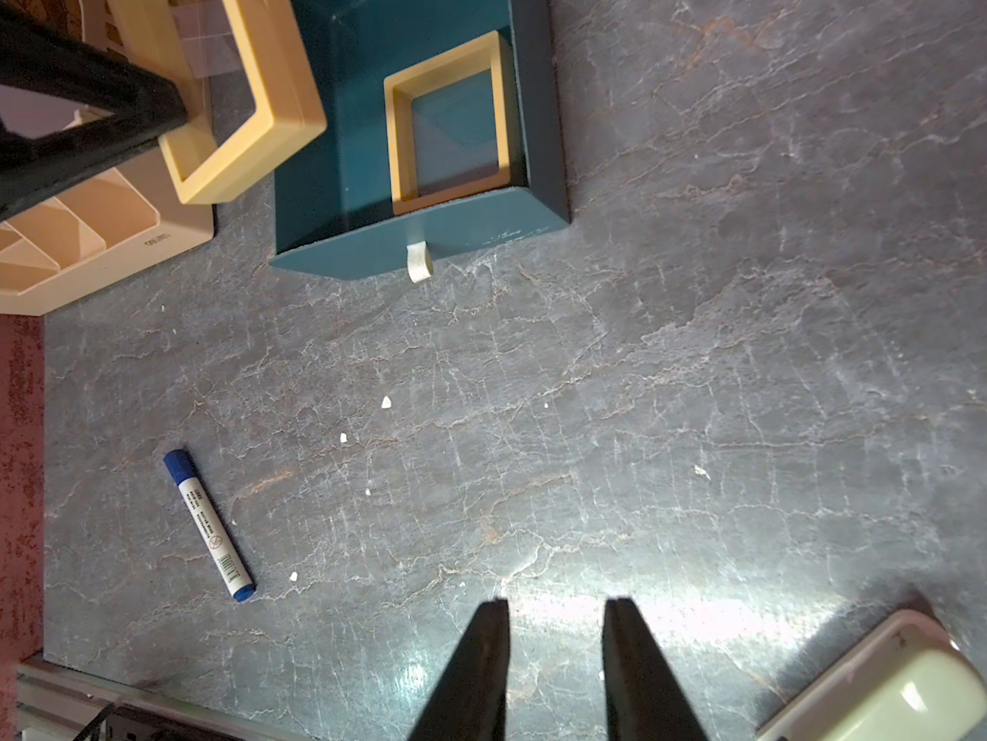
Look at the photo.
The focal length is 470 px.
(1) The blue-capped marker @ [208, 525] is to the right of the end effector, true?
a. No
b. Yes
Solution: a
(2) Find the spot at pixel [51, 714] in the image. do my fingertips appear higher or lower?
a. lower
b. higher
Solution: b
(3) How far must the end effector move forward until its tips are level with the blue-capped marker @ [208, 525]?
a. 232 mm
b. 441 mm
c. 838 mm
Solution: a
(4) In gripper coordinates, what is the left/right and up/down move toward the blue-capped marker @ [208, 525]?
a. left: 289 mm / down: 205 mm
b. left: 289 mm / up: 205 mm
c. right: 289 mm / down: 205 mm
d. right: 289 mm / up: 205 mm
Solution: a
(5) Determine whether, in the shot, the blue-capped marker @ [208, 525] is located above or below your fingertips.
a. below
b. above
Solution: b
